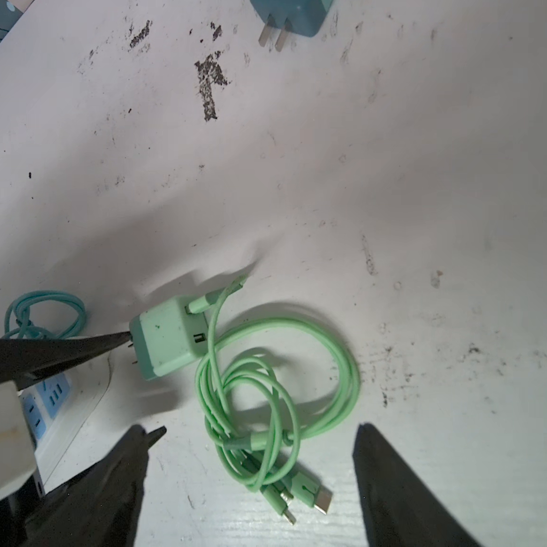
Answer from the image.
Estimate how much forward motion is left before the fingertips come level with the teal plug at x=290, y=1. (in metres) Close to 0.156 m.
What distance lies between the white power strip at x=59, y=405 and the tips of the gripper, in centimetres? I estimate 21.4 cm.
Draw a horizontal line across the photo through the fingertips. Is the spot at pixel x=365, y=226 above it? Yes.
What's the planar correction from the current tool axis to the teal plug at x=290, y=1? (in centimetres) Go 2.4 cm right and 12.6 cm up.
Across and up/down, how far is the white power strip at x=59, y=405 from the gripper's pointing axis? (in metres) Move 0.144 m left and 0.115 m down.
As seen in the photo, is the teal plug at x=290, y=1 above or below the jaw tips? In the photo, the teal plug at x=290, y=1 is above the jaw tips.
